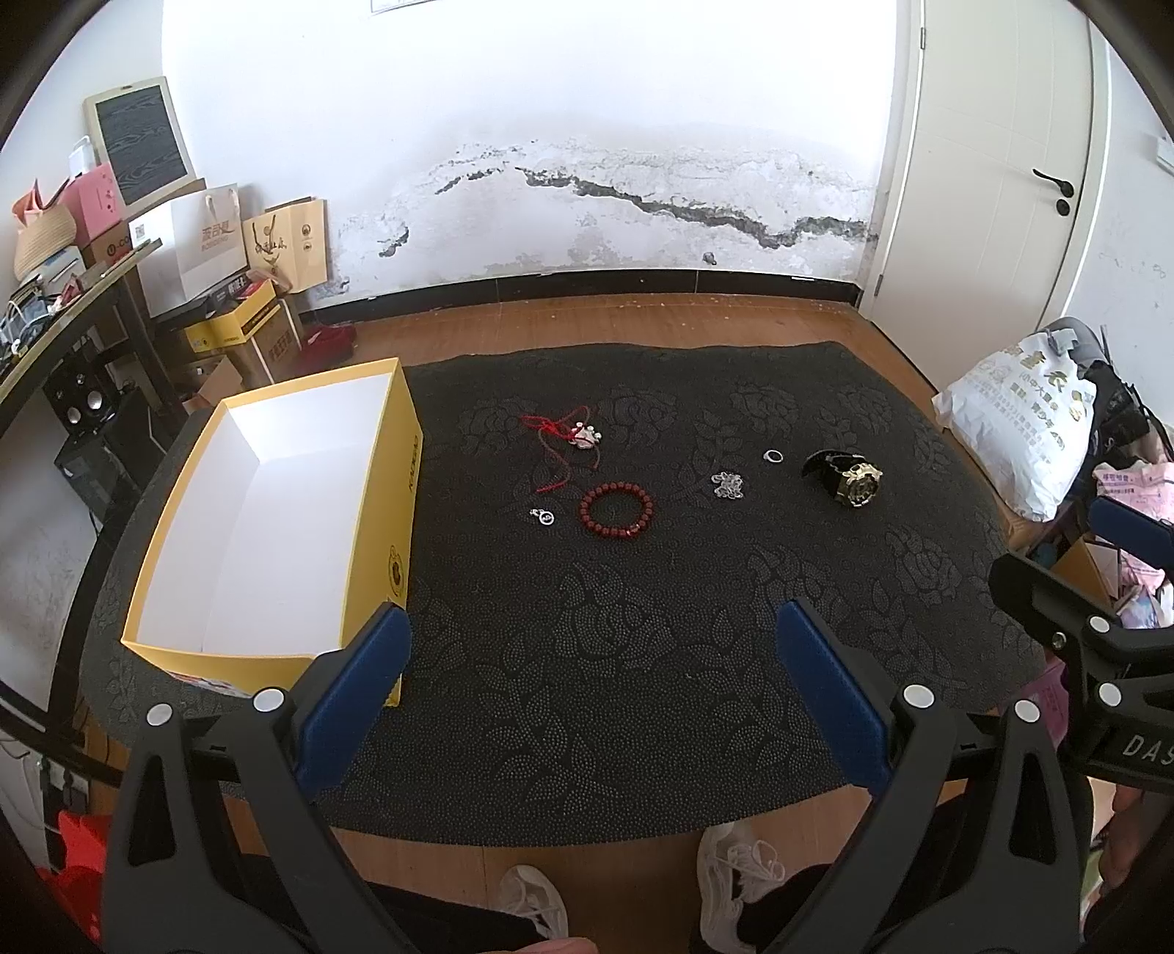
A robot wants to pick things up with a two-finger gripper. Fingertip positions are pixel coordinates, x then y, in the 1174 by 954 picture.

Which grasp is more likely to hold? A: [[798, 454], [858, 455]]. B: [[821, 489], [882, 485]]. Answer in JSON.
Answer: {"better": "B", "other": "slips"}

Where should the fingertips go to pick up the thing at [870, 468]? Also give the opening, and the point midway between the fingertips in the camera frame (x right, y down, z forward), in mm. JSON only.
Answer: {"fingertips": [[816, 481], [882, 489]], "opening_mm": 83, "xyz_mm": [272, 11, 410]}

